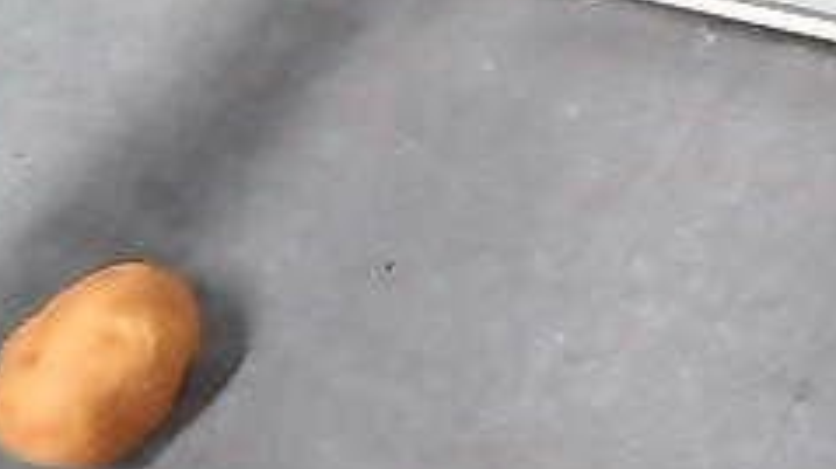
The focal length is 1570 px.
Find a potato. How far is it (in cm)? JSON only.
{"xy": [96, 365], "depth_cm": 60.3}
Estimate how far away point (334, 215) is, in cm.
68.7
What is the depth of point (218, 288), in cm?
67.8
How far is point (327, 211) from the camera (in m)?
0.688
